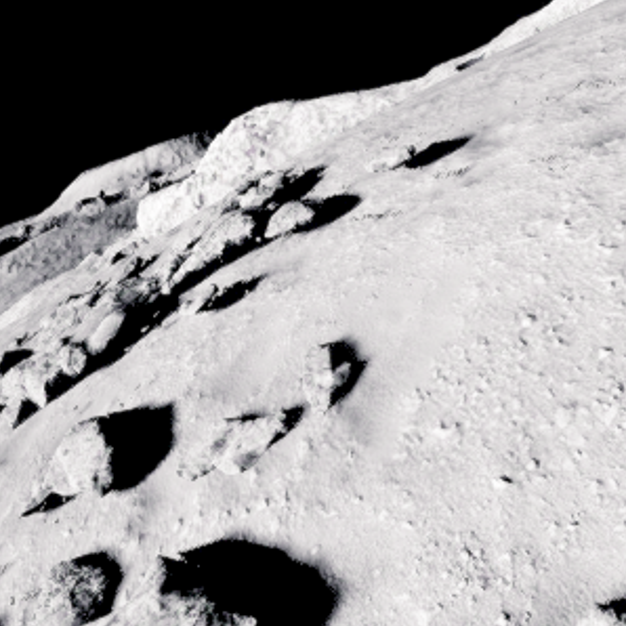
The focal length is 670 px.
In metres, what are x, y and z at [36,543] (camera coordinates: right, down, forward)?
(-2.54, 2.07, 6.43)

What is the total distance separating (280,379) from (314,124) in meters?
12.2

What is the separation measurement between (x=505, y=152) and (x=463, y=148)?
99 centimetres

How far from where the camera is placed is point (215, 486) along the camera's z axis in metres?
5.23

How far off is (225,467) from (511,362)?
7.45 ft

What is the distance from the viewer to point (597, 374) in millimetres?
3813

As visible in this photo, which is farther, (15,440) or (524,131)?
(15,440)

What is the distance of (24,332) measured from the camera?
17.1 meters

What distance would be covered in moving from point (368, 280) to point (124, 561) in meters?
3.01

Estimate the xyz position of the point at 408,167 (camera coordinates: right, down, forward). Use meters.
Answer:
(1.22, -1.90, 8.46)

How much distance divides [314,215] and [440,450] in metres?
4.62

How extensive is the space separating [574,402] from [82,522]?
4413mm

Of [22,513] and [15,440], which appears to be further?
[15,440]

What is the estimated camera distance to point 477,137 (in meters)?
7.83

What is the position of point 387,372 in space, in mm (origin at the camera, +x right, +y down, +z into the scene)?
(541, 410, 4963)

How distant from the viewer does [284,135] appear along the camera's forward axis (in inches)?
679

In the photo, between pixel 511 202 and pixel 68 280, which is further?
pixel 68 280

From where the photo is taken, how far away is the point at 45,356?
9.52 metres

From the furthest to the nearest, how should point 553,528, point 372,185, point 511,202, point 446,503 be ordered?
point 372,185 > point 511,202 > point 446,503 > point 553,528

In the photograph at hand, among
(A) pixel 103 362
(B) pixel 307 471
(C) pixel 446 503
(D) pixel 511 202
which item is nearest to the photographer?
(C) pixel 446 503

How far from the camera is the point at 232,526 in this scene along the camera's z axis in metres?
4.75

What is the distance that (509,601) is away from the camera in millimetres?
3245

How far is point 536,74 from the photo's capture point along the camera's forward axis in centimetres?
866
